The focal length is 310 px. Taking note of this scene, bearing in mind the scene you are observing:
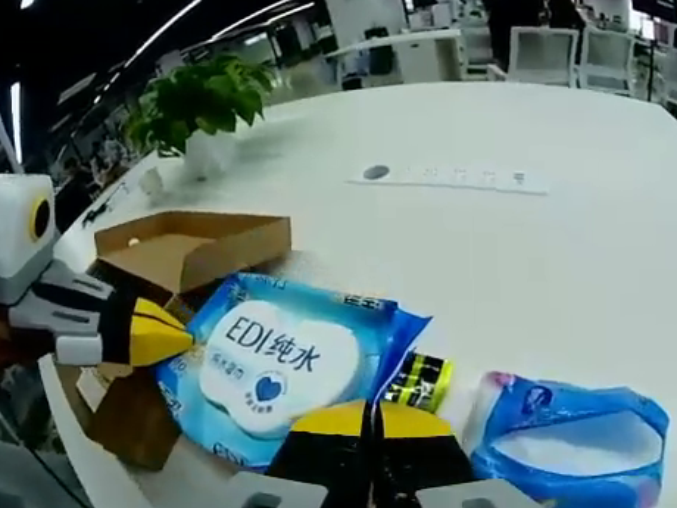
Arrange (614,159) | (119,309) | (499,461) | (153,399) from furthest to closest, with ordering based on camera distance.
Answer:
(614,159), (153,399), (119,309), (499,461)

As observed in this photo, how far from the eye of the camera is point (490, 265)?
272mm

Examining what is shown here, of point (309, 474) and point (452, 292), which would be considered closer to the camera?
point (309, 474)

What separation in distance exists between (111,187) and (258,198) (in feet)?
4.499

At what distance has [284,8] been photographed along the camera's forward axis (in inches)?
175.44

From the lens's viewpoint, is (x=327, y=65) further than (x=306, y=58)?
No

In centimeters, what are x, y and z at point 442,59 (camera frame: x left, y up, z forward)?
(-98.1, 194.8, 253.9)

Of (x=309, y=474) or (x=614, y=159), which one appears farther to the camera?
(x=614, y=159)

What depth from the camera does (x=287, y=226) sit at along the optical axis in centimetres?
34.9

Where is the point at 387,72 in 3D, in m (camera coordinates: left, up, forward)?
(-0.677, 2.719, 4.063)

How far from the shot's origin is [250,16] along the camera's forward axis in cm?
454.9

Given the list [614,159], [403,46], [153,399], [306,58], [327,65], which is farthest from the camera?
[306,58]

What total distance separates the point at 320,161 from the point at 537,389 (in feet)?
1.710

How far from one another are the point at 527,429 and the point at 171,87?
0.739 meters

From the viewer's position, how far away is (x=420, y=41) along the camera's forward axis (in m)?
2.378

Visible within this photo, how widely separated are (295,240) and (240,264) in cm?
11.4

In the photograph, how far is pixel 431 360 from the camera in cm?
22.0

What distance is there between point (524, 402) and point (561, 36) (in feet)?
6.516

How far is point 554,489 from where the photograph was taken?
8.4 cm

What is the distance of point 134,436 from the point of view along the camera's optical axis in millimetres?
188

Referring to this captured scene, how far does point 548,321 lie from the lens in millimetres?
208

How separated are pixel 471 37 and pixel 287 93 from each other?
10.435 ft

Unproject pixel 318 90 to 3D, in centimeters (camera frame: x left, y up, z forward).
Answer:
(35.8, 253.1, 436.8)
